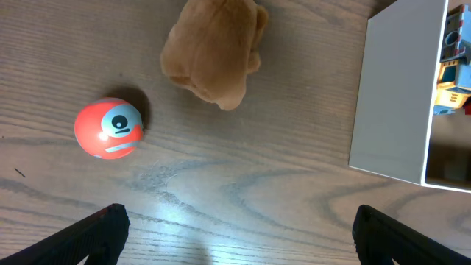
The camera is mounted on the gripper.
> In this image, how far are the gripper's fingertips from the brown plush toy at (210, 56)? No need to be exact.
about 6 inches
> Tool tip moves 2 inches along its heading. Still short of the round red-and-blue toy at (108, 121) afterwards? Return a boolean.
true
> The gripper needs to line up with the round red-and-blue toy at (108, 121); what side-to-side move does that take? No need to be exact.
left by 4 inches
